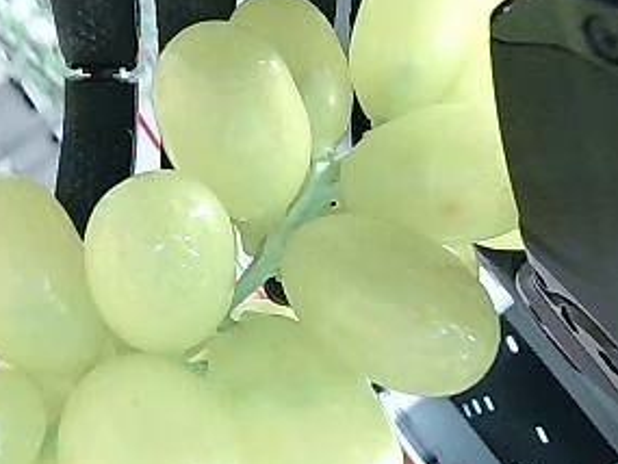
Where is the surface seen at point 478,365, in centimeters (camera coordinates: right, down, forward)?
(2.3, 1.8, 9.7)

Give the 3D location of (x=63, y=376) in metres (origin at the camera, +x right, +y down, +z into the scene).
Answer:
(-0.036, 0.021, 0.096)

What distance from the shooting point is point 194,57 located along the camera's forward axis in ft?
0.313

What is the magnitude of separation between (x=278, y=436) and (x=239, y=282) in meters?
0.023

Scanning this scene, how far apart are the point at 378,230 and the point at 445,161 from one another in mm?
14

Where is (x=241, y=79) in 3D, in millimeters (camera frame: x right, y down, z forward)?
(-10, -23, 94)

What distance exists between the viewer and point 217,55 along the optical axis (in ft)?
0.312

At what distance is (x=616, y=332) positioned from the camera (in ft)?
0.284

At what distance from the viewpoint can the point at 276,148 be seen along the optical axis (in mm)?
97

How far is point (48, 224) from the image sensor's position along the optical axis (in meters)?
0.095

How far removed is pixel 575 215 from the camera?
8.0 centimetres

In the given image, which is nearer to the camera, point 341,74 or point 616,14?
point 616,14

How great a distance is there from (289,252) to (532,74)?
4.3 centimetres

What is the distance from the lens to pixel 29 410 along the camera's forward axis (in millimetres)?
94

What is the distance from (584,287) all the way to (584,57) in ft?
0.108

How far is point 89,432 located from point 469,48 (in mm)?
78

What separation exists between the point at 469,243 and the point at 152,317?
4.6 centimetres

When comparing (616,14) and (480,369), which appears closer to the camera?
(616,14)

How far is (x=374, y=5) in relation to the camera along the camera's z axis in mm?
105

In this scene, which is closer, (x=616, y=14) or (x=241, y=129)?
(x=616, y=14)

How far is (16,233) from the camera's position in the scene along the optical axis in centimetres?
9.2
